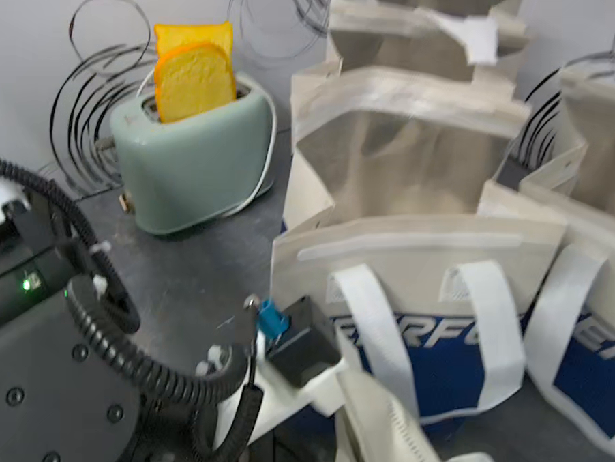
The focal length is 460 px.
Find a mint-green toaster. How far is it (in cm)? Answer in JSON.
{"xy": [195, 166], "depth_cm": 62.9}
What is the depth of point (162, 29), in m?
0.62
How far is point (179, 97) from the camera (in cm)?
59.9
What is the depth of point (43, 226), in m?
0.26
